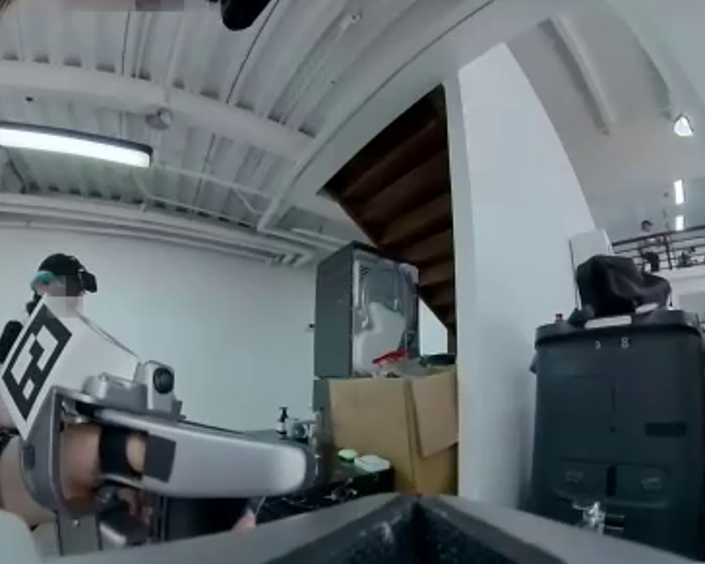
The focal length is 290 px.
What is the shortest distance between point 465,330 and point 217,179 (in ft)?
7.587

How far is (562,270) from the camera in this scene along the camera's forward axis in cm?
159.5

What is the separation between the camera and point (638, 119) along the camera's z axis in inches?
128.82

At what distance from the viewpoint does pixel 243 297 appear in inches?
125.86

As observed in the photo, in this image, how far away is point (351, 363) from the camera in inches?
64.04

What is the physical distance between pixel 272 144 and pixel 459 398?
1.969 m

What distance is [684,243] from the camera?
3.454 metres

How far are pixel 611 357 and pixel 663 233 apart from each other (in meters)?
5.998

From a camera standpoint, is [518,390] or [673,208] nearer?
[518,390]

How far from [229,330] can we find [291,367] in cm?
76.0

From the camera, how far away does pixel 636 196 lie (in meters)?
3.960

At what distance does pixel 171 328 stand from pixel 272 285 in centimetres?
113.9

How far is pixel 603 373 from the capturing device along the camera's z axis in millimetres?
592

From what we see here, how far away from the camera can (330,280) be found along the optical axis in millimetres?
1999

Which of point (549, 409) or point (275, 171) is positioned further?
point (275, 171)

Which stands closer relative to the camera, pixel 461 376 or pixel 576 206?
pixel 461 376

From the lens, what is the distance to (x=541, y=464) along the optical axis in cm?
66.4

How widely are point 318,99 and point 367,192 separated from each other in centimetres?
81.6

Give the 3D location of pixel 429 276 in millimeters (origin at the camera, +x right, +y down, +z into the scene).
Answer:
(710, -69, 2734)

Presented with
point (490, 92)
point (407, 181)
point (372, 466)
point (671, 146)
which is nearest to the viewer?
point (372, 466)

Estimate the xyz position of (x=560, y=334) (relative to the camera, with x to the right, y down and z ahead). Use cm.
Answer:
(60.5, 13.1, 70.9)

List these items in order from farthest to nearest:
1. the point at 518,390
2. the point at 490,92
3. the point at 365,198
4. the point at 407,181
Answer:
the point at 365,198
the point at 407,181
the point at 490,92
the point at 518,390

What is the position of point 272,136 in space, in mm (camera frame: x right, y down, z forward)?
(-554, -971, 1988)
